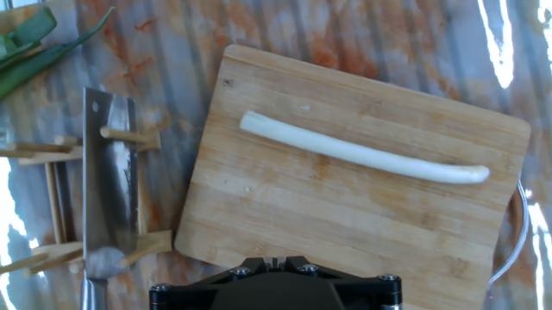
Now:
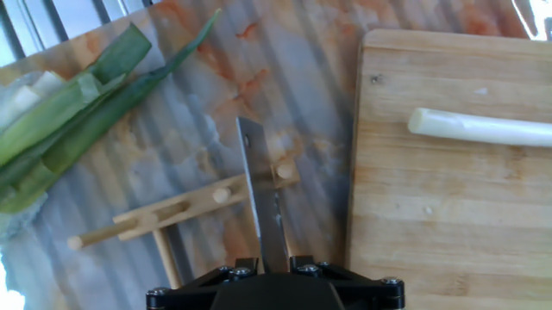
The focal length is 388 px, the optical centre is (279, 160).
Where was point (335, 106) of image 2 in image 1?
[200, 97]
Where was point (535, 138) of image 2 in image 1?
[332, 150]
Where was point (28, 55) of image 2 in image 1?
out of view
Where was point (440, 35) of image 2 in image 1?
[283, 58]
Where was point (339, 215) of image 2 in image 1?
[186, 181]
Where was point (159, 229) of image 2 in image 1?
[50, 163]
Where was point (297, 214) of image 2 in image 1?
[155, 173]
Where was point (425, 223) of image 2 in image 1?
[243, 198]
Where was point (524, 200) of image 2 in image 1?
[321, 197]
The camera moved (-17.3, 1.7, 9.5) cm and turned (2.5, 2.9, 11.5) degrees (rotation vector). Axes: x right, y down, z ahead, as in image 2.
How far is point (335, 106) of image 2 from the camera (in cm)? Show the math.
Same point in image 1: (200, 97)
Lens distortion: small
Without the rotation = (200, 97) rotated by (-2.5, -2.9, -11.5) degrees = (170, 133)
Disparity in x = 170 - 335 = -165 px
Pixels from centre = 170 - 279 = -109 px
Depth = (focal length * move right - pixels from centre * move ahead) / disparity = (388 * (-17.3) - (-109) * 9.5) / (-165) = (-6712.4 - (-1035.5)) / (-165) = -5676.9 / (-165) = 34.4 cm
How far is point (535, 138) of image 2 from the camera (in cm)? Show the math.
Same point in image 1: (332, 150)
Lens distortion: small
Without the rotation = (332, 150) rotated by (-2.5, -2.9, -11.5) degrees = (311, 158)
Disparity in x = 311 - 535 = -224 px
Pixels from centre = 311 - 279 = 32 px
Depth = (focal length * move right - pixels from centre * move ahead) / disparity = (388 * (-17.3) - 32 * 9.5) / (-224) = (-6712.4 - 304) / (-224) = -7016.4 / (-224) = 31.3 cm
